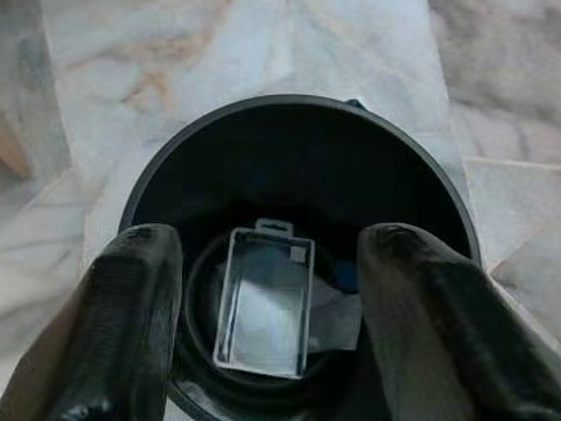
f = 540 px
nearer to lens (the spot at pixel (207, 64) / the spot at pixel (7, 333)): spot at pixel (7, 333)
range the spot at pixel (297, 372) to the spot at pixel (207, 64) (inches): 17
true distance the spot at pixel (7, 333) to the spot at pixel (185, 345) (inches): 9
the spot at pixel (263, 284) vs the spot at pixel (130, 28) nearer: spot at pixel (263, 284)
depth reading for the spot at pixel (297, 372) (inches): 25
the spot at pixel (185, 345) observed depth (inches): 24
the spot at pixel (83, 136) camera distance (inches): 28
